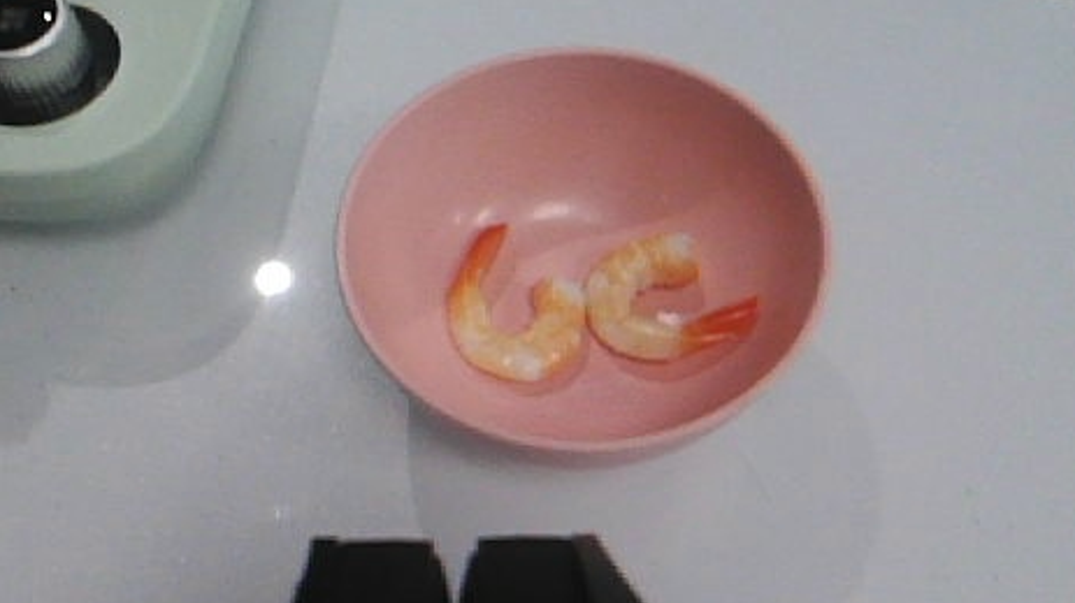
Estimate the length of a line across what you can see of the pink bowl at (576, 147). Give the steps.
True size ≈ 13.3 cm
Opposite edges: (337, 251), (827, 251)
Size in the image = 827 - 337 = 490 px
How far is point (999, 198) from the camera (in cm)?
38.5
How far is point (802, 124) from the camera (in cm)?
40.7
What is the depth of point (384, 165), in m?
0.338
